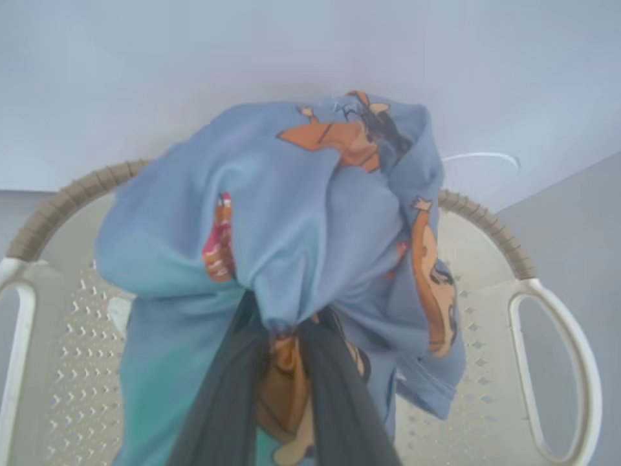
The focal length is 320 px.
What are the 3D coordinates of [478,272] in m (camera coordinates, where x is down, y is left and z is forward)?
(0.026, -0.110, 0.212)

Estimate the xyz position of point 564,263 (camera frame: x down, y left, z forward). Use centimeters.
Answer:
(3.5, -28.8, 36.7)

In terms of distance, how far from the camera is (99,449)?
0.626 feet

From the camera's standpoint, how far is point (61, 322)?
151 millimetres

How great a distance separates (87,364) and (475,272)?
250 millimetres

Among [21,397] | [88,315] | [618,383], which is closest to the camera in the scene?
[21,397]

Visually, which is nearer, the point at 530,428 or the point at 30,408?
the point at 30,408

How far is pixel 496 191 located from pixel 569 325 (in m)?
0.14

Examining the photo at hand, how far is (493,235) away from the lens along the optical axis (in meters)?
0.19

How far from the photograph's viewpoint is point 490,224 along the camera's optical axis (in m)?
0.19

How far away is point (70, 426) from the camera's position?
0.16m

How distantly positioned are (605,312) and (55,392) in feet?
1.67

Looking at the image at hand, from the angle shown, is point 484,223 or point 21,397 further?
point 484,223

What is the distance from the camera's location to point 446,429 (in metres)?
0.24

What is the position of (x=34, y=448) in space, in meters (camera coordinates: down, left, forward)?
(0.101, 0.129, 0.135)

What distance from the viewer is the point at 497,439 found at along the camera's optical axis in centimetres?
20.3

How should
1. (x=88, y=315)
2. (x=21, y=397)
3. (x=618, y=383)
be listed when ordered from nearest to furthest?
(x=21, y=397), (x=88, y=315), (x=618, y=383)

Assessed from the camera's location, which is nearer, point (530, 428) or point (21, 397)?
point (21, 397)

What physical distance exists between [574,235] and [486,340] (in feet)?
0.86

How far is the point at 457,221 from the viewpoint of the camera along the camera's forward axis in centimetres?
19.6

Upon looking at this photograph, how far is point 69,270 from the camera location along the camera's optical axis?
0.15 m

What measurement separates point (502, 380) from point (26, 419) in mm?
263

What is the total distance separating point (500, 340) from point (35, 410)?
26.3 cm
